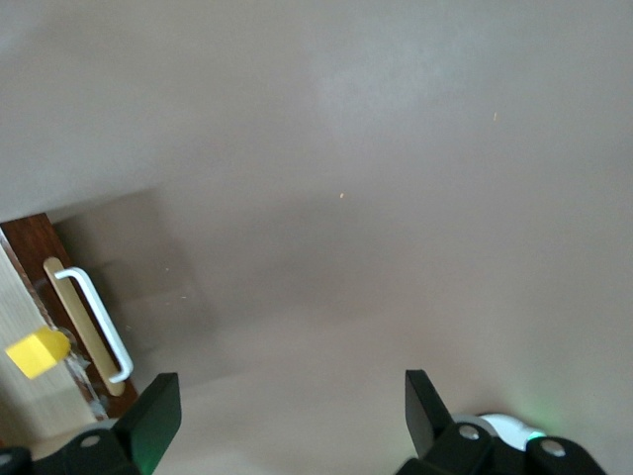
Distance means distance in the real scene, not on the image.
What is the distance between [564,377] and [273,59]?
2.278 ft

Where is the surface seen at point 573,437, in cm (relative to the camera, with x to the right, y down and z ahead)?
(45.2, 35.4, 67.4)

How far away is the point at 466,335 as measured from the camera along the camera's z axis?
0.635 metres

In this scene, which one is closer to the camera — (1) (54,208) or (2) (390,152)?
(2) (390,152)

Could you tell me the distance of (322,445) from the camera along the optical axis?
711 millimetres

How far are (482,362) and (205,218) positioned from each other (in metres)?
0.520

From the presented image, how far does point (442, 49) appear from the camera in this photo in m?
0.525

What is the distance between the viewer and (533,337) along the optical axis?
628 millimetres

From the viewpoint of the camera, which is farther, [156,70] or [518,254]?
[518,254]

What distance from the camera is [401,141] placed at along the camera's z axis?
56.0cm

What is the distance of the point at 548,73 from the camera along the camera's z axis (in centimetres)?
52.4

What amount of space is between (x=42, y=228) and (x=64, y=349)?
16.4 cm

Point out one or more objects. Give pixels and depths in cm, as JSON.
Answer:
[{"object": "handle", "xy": [103, 319], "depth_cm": 49.9}]

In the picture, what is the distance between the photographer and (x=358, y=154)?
1.865ft

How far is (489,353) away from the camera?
64.1 centimetres

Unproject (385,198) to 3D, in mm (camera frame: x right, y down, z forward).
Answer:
(101, -62, 583)

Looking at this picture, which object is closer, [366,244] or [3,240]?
[3,240]

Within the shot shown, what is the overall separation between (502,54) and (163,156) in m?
0.511
